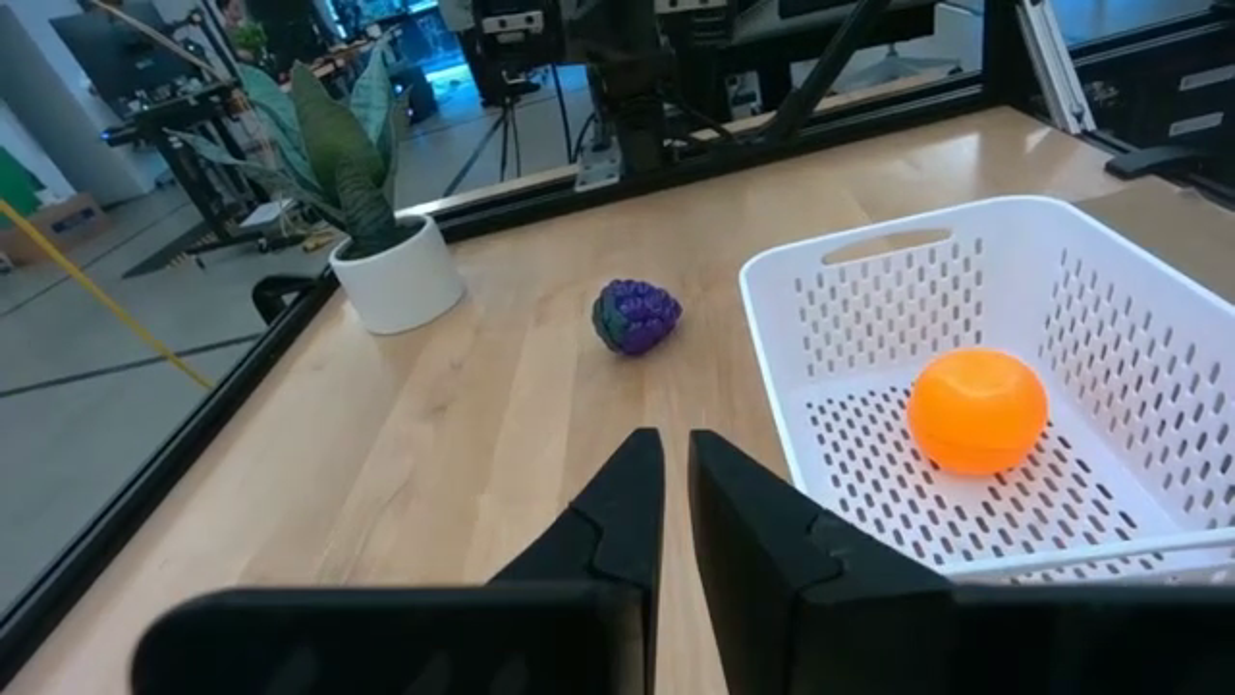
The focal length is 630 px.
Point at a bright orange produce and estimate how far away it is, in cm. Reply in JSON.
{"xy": [979, 394], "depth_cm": 25.9}
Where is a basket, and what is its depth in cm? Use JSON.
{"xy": [1000, 273], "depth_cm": 30.8}
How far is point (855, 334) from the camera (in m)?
0.333
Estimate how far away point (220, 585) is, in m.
0.348
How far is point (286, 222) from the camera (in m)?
3.706
